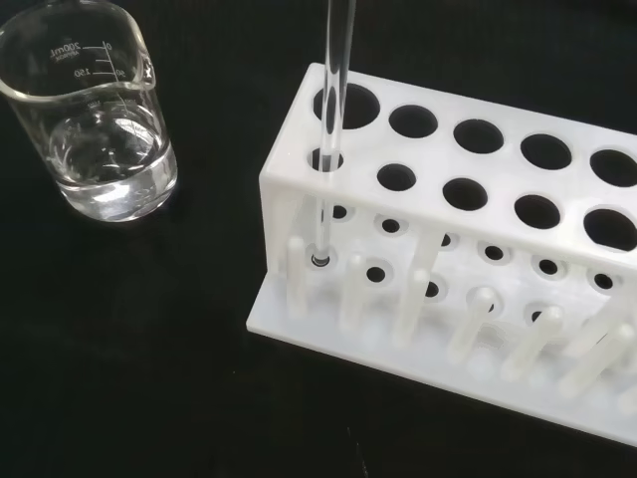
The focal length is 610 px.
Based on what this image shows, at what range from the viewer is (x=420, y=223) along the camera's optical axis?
24.2 cm

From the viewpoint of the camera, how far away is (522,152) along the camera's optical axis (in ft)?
0.837

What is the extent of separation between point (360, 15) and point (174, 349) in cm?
27.2

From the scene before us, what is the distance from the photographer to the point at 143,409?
28.2 cm

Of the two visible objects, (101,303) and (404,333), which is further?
(101,303)

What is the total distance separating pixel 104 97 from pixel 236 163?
0.108 m

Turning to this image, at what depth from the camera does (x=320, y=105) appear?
0.272 metres

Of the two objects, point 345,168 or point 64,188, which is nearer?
point 345,168

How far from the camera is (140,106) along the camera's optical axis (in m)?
0.286

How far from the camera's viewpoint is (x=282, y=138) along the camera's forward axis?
10.16 inches

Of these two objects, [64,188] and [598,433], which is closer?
[598,433]

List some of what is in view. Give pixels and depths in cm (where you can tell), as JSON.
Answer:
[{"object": "rod", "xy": [333, 90], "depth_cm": 20.8}, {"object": "beaker", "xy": [96, 110]}]

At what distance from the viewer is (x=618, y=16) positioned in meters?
0.439

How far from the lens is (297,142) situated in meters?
0.257

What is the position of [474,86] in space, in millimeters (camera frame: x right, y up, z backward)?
(100, 100, -399)

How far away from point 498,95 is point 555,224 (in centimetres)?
17.9

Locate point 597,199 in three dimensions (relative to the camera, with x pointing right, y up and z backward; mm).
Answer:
(109, 16, -242)

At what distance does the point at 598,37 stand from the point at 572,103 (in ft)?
0.232
